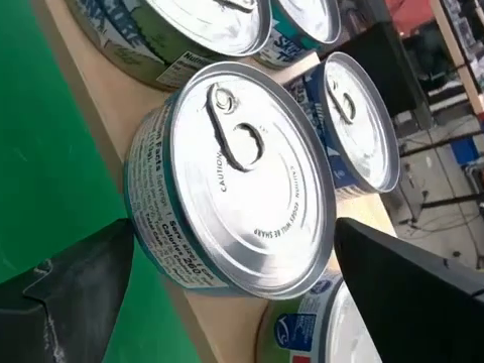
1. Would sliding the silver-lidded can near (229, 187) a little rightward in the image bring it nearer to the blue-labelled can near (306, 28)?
yes
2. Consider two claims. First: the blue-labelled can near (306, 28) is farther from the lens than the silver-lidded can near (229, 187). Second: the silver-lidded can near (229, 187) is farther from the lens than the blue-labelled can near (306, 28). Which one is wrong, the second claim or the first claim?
the second claim
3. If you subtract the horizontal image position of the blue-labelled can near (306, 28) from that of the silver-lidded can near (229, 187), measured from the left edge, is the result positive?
no
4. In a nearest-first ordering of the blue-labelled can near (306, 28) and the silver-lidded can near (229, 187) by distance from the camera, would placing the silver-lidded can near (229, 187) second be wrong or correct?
wrong
